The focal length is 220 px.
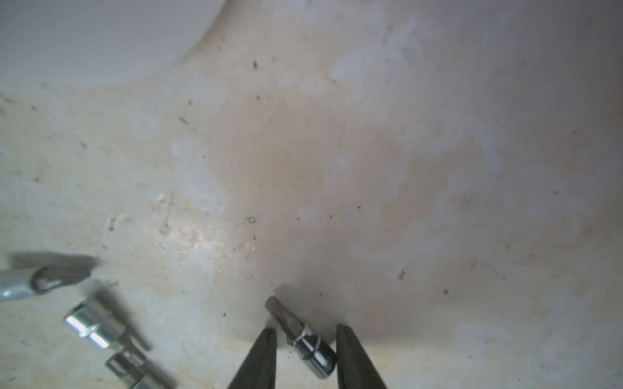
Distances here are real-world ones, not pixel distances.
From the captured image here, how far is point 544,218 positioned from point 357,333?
0.262 feet

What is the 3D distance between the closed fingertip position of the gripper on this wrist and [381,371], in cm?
4.0

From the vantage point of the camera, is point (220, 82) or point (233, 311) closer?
point (220, 82)

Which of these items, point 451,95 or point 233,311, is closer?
point 451,95

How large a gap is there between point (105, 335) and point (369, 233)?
107 millimetres

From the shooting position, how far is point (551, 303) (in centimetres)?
8.9

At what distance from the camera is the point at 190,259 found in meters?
0.08

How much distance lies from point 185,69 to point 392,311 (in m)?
0.11

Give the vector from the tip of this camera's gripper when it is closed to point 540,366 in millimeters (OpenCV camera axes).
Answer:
(108, 20, 6)

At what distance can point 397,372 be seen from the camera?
0.330ft

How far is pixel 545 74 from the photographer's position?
0.206 feet

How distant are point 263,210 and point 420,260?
6.0 cm

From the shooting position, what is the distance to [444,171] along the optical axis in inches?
2.82

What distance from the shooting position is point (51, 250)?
7.9cm

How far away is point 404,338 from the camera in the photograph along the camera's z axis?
94mm

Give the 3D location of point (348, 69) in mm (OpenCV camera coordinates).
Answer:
(12, -35, 62)

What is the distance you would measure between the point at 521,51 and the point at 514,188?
39 mm

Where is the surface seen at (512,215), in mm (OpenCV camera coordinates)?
(72, 4, 77)

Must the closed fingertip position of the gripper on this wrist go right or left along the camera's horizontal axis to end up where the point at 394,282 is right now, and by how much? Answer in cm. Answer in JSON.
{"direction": "right", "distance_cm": 3.3}

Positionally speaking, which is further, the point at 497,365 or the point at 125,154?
the point at 497,365

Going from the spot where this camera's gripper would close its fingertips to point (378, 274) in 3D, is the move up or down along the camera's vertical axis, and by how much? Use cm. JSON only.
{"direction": "up", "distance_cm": 2.6}

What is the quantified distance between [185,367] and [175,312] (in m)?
0.03

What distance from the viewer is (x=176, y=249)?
0.08 meters

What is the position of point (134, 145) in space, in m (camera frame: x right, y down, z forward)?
(-0.053, -0.017, 0.067)

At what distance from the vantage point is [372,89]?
0.06 meters
